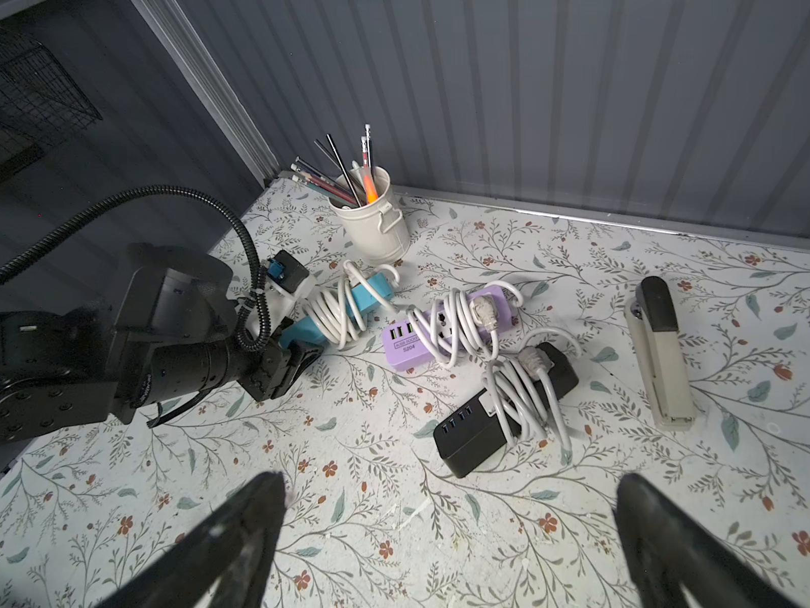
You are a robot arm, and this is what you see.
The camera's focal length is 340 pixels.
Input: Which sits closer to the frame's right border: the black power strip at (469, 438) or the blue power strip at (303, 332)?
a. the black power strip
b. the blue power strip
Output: a
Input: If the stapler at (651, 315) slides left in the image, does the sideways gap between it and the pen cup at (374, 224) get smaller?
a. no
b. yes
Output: b
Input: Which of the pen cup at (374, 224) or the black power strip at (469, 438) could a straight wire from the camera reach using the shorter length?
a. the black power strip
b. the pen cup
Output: a
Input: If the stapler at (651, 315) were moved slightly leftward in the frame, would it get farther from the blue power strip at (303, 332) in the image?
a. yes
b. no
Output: b
